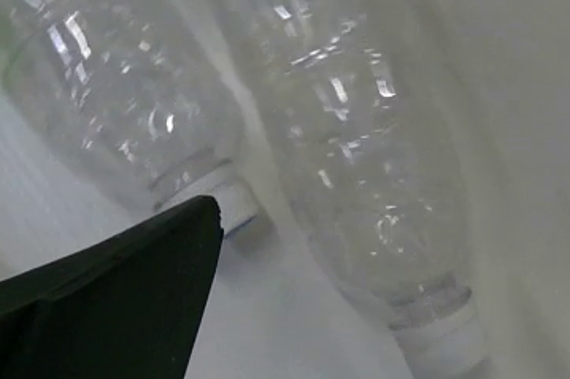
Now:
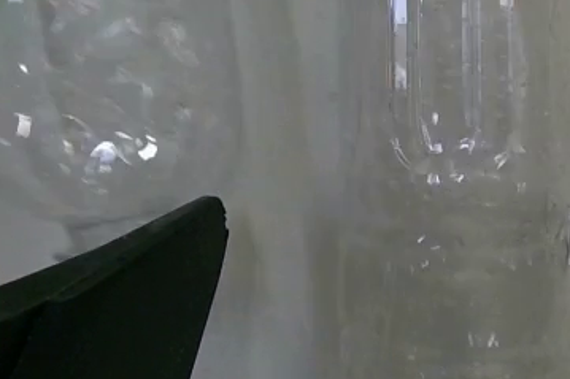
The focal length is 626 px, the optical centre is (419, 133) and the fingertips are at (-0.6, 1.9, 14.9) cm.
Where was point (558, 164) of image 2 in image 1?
[392, 29]
